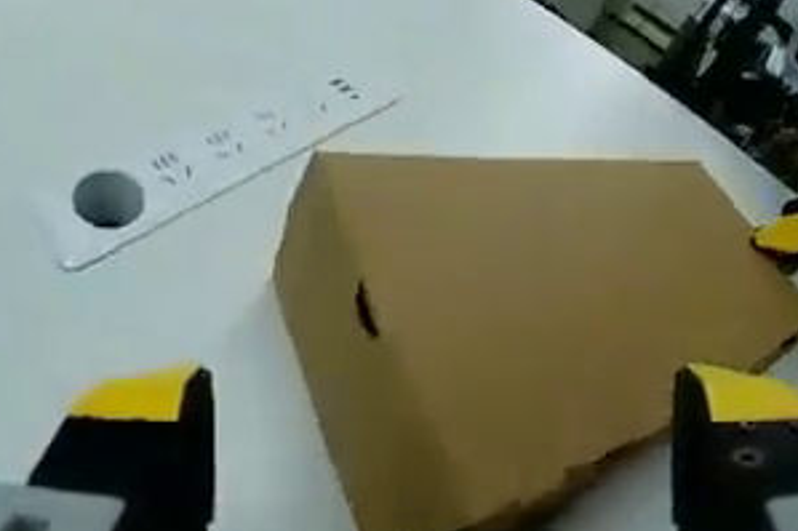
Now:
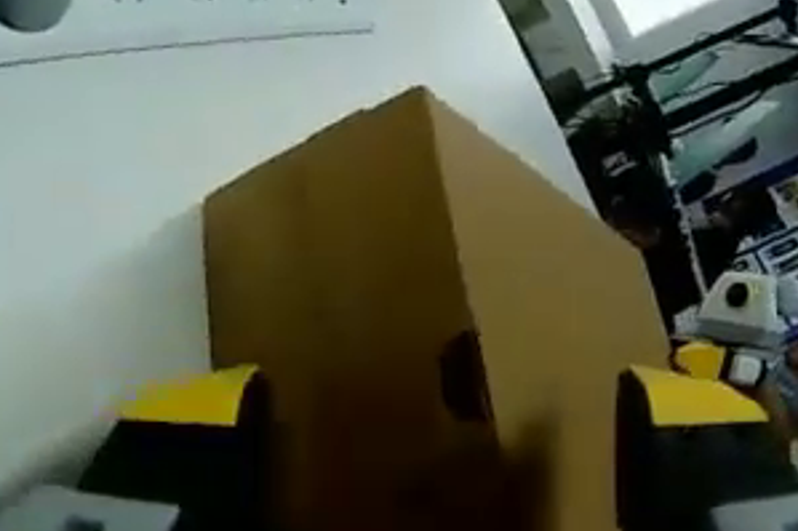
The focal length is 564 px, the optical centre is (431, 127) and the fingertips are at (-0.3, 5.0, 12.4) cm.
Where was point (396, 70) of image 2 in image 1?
[427, 122]
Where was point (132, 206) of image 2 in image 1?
[217, 301]
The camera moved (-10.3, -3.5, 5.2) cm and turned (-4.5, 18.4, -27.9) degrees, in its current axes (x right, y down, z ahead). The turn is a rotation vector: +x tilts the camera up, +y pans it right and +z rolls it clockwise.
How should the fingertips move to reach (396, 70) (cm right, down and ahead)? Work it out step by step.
Same point in image 1: (427, 122)
Lens distortion: small
Without the rotation = (427, 122) rotated by (4.5, -18.4, 27.9) degrees = (260, 31)
Shift in x = 260 - 396 = -136 px
Pixels from centre = 260 - 431 = -171 px
Depth = (focal length × move right - pixels from centre × move ahead) / shift = (564 × (-10.3) - (-171) × 5.2) / (-136) = (-5809.2 - (-889.2)) / (-136) = -4920 / (-136) = 36.2 cm
Right of the camera = (x - centre x) × depth / focal length = (396 - 431) × 36.2 / 564 = -2.2 cm
Down from the camera = (y - centre y) × depth / focal length = (70 - 127) × 36.2 / 564 = -3.7 cm
Offset = (right, down, depth) - fingertips = (-2.2, -3.7, 36.2) - (-0.3, 5.0, 12.4) = (-1.9, -8.7, 23.8) cm
Would closing now pinch that exact spot? no
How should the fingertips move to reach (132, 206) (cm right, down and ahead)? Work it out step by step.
Same point in image 1: (217, 301)
Lens distortion: significant, but it mostly cancels in the depth
Without the rotation = (217, 301) rotated by (4.5, -18.4, 27.9) degrees = (-80, 94)
Shift in x = -80 - 132 = -212 px
Pixels from centre = -80 - 431 = -511 px
Depth = (focal length × move right - pixels from centre × move ahead) / shift = (564 × (-10.3) - (-511) × 5.2) / (-212) = (-5809.2 - (-2657.2)) / (-212) = -3152 / (-212) = 14.9 cm
Right of the camera ≈ -8.9 cm
Down from the camera ≈ 2.3 cm
Offset = (right, down, depth) - fingertips = (-8.9, 2.3, 14.9) - (-0.3, 5.0, 12.4) = (-8.6, -2.7, 2.5) cm
Would closing now pinch that exact spot? no
